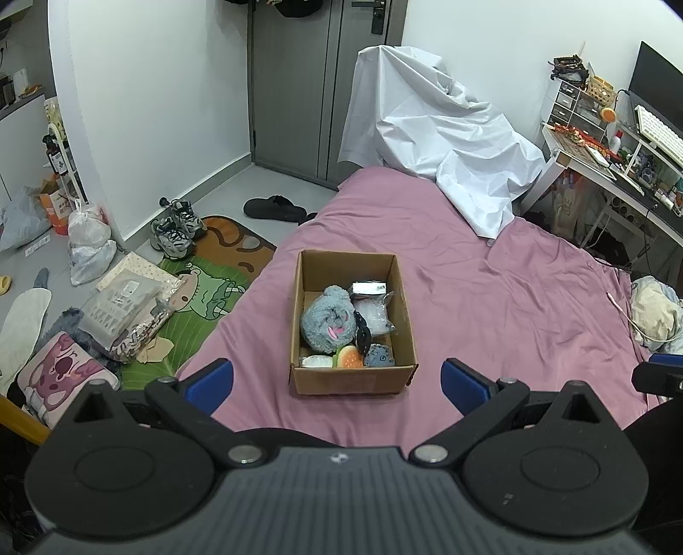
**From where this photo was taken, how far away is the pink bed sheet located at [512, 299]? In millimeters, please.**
About 562mm.

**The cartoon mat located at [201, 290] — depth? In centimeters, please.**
Approximately 108.5cm.

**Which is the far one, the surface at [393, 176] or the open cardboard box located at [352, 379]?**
The surface at [393, 176] is the farther one.

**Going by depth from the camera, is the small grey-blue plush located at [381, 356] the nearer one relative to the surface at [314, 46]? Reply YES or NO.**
YES

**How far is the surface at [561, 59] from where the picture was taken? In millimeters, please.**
Looks like 657mm.

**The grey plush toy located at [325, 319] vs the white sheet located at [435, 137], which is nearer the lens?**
That's the grey plush toy.

